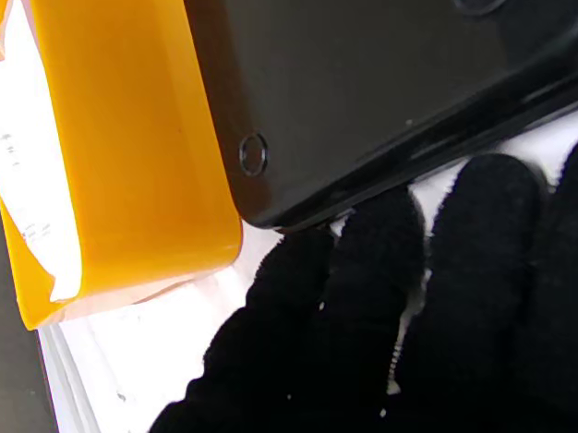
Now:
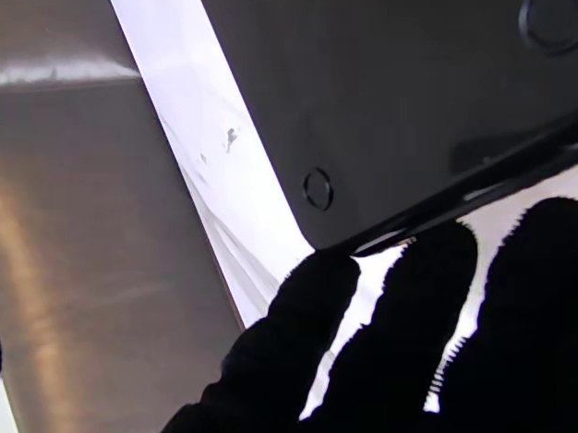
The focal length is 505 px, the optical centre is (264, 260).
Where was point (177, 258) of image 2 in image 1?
out of view
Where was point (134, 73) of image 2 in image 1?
out of view
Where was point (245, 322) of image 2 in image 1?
[44, 369]
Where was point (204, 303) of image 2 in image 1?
[11, 347]
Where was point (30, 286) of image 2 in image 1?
out of view
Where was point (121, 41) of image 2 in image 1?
out of view
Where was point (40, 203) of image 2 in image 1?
out of view
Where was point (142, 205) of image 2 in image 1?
out of view
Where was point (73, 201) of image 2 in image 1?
out of view
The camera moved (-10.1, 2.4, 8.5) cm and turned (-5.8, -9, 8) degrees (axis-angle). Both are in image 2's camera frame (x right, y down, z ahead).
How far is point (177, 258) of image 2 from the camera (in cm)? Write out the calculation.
Match in image 1: out of view, so can't triangulate
Estimated depth ~ 43.6 cm
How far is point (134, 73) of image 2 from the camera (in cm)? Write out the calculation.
Match in image 1: out of view, so can't triangulate
Estimated depth ~ 48.0 cm
